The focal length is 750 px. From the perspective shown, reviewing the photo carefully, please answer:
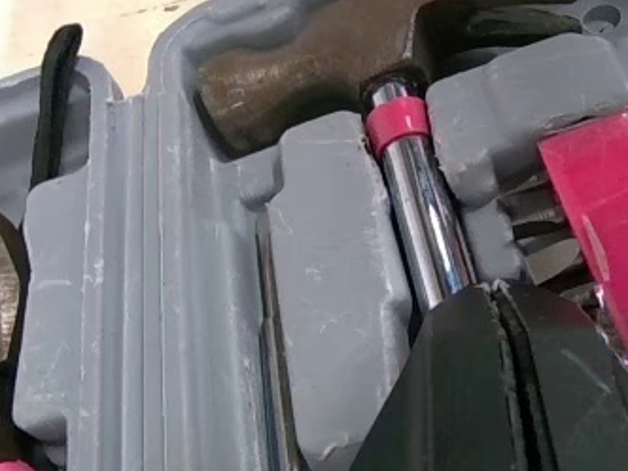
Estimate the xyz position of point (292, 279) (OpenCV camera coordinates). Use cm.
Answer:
(-0.3, 0.7, 12.3)

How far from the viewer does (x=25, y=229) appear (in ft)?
0.49

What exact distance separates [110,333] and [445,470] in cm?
7.9

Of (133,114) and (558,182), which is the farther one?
(133,114)

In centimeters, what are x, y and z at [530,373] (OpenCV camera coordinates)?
(2.3, 1.4, 7.5)

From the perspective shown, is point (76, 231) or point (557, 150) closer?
point (557, 150)

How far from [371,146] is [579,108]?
3.7 centimetres

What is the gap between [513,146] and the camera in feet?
0.39

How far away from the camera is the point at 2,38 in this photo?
0.734 feet

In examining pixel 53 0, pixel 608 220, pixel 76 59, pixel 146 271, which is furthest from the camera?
pixel 53 0

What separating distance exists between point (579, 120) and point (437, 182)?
0.083ft

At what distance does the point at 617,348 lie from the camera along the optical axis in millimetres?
95

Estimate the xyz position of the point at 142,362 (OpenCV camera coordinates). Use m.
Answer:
(-0.026, 0.020, 0.123)

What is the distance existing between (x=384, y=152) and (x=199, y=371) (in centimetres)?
4.8

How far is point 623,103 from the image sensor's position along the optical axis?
113 mm

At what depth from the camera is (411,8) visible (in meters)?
0.14

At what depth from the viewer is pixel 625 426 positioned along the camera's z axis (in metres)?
0.07

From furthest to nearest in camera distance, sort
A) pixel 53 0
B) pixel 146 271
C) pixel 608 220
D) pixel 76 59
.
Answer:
pixel 53 0 > pixel 76 59 > pixel 146 271 > pixel 608 220

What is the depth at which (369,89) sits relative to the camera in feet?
0.45

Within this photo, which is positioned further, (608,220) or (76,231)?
(76,231)

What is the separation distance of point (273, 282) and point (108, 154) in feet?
0.15

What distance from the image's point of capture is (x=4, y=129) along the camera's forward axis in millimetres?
171
